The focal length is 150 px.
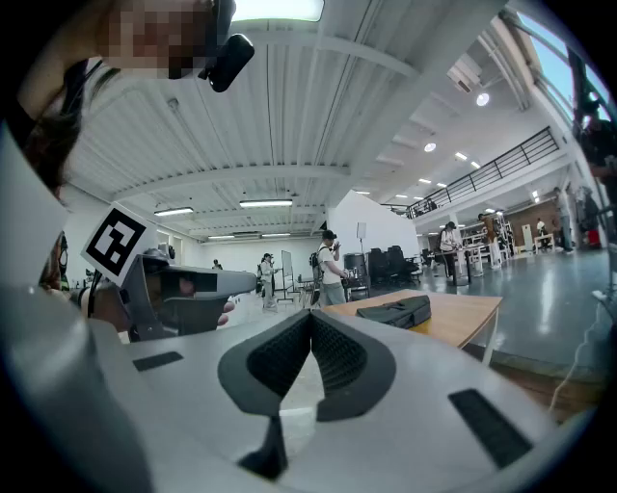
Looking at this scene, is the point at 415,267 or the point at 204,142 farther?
the point at 415,267

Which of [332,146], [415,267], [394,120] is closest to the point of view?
[394,120]

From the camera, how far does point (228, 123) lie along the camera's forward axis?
1.400m

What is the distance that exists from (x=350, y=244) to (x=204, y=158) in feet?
13.373

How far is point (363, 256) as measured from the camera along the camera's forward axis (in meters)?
4.060

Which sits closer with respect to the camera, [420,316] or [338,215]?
[420,316]

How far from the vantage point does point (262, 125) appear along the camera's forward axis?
155.5cm

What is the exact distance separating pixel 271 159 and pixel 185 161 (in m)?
1.493

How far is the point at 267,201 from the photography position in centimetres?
306.3

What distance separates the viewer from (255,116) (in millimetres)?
1389

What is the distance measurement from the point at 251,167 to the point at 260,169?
193 millimetres

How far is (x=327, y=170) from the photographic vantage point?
253.4 cm

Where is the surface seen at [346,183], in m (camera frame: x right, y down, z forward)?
(0.720, -1.207, 2.868)

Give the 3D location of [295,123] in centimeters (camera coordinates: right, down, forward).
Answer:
(-21.5, -154.7, 160.1)

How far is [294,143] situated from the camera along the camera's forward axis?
1.962m

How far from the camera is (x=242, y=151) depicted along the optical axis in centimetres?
194.6

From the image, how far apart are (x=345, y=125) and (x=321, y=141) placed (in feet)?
1.407
